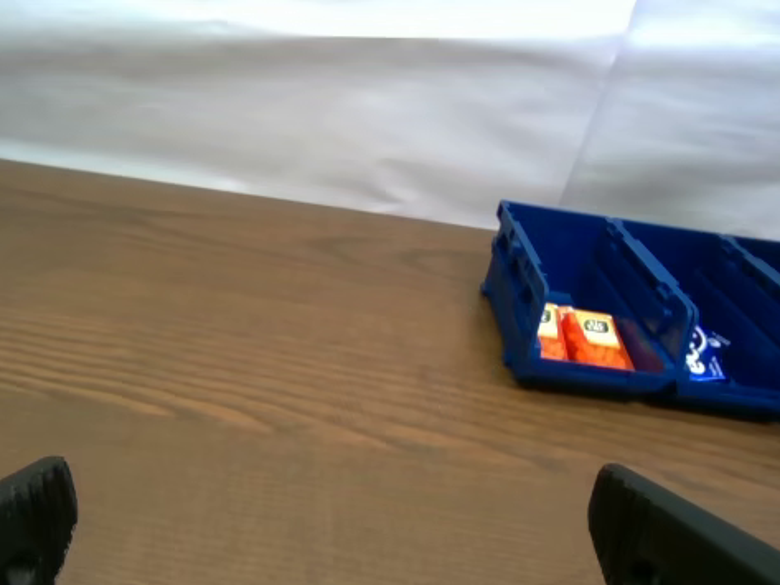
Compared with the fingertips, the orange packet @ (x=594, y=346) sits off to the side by 7 inches right.
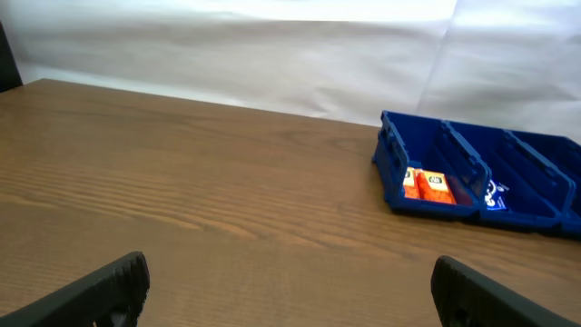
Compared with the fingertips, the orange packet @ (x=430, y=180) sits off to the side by 7 inches right.
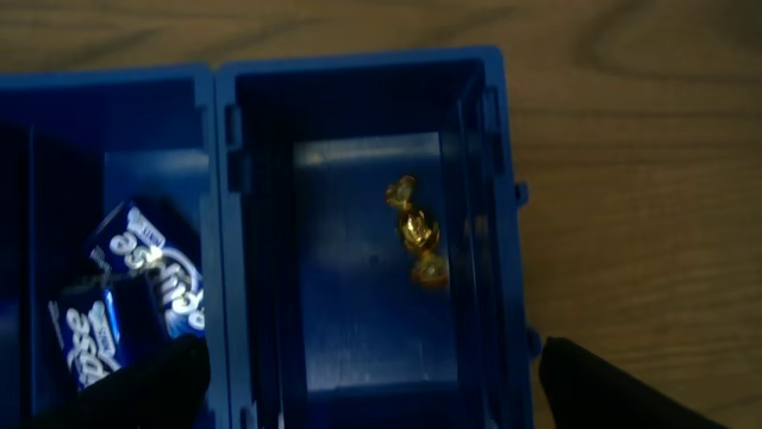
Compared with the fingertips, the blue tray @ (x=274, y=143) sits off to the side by 2 inches left.
